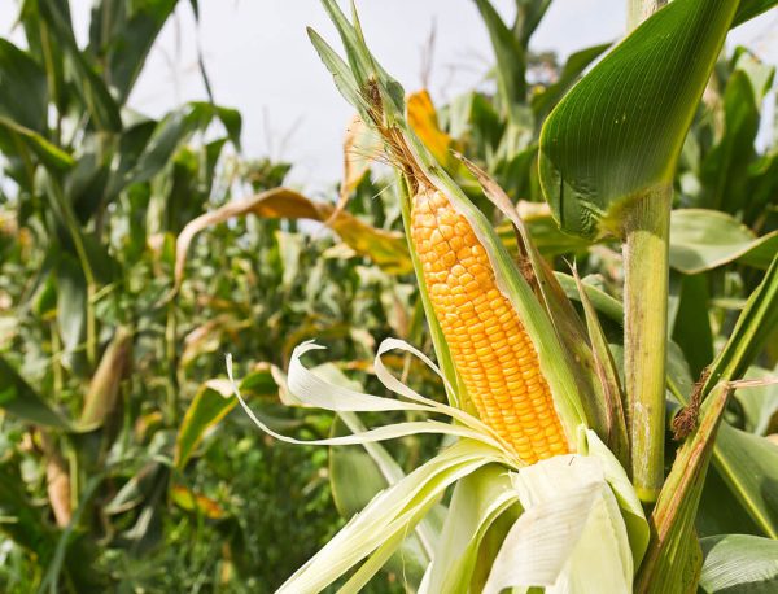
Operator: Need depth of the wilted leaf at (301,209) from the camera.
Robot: about 38.0 inches
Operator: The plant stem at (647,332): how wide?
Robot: about 0.8 inches
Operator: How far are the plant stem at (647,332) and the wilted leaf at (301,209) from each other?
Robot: about 19.2 inches
